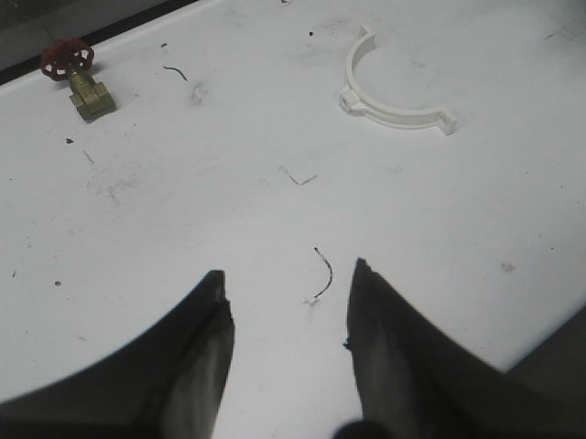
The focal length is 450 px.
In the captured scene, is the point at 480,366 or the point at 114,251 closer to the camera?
the point at 480,366

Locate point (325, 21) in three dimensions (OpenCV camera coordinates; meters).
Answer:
(0.035, -0.198, 0.502)

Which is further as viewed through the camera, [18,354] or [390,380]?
[18,354]

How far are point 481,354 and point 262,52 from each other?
353mm

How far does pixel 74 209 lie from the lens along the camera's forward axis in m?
0.392

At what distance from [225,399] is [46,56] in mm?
349

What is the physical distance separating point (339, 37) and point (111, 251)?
12.47 inches

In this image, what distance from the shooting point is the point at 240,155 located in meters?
0.415

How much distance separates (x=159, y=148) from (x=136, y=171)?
3.0cm

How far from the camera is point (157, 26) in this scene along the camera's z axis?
1.661 ft

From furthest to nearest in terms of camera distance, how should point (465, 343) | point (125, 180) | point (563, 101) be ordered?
point (563, 101)
point (125, 180)
point (465, 343)

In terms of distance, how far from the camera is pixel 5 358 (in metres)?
0.330

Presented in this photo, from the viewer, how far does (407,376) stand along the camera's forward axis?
8.1 cm

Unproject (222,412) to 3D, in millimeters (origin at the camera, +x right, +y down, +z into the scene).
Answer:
(-49, 144, 307)

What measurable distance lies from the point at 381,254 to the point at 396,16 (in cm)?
28.7

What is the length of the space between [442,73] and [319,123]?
0.140m

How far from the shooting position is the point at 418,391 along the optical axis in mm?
77

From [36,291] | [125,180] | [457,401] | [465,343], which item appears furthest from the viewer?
[125,180]

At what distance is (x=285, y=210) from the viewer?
1.258ft

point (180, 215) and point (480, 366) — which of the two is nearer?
point (480, 366)

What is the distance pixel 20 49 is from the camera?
1.541ft

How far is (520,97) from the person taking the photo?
1.432 ft

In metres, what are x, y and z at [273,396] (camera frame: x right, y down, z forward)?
(-0.014, 0.136, 0.311)
